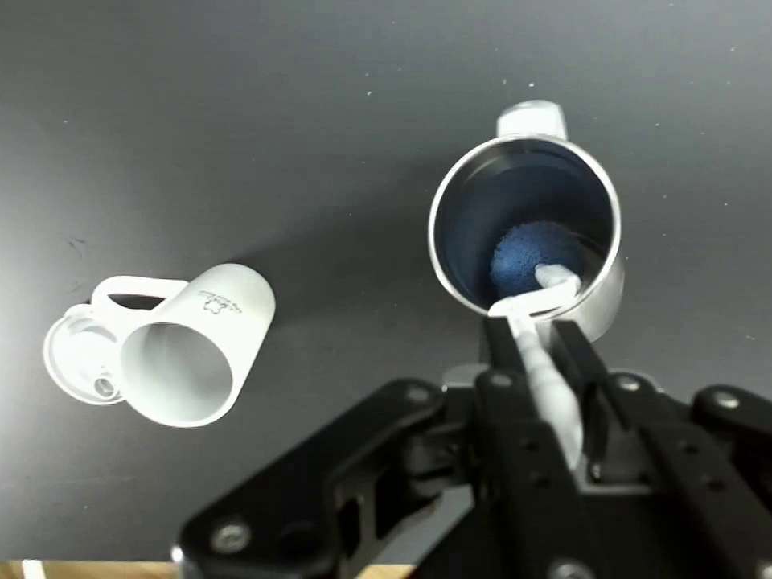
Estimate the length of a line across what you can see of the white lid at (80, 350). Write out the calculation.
True size ≈ 9.1 cm
Edges: (77, 305), (85, 401)
Apparent size = √((85 - 77)² + (401 - 305)²) = 96 px
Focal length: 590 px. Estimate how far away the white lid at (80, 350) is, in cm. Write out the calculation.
Distance from the camera = focal length · true size / apparent size = 590 · 9.1 / 96 = 55.9 cm
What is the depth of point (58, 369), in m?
0.53
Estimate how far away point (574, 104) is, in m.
0.44
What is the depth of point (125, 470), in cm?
59.1
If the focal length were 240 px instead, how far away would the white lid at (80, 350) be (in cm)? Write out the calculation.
Distance from the camera = focal length · true size / apparent size = 240 · 9.1 / 96 = 22.8 cm
